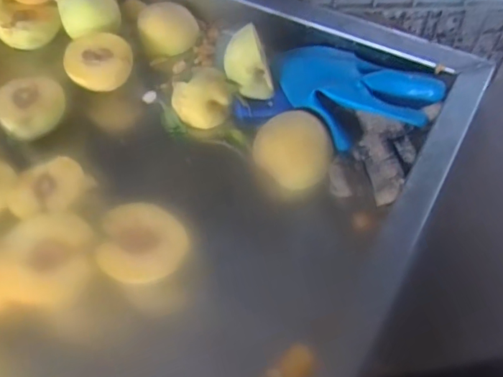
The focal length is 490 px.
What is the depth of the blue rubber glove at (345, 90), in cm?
45.8
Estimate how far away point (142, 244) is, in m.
0.380
